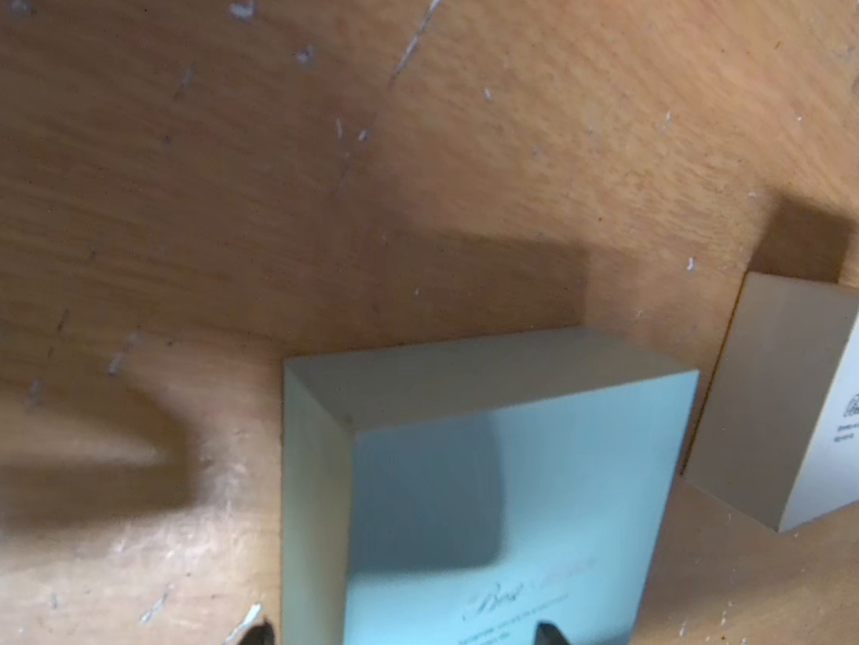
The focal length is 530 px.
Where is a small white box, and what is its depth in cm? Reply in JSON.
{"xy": [825, 349], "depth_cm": 17.4}
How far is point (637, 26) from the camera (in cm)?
13.2
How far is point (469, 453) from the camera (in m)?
0.097
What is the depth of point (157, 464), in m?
0.105
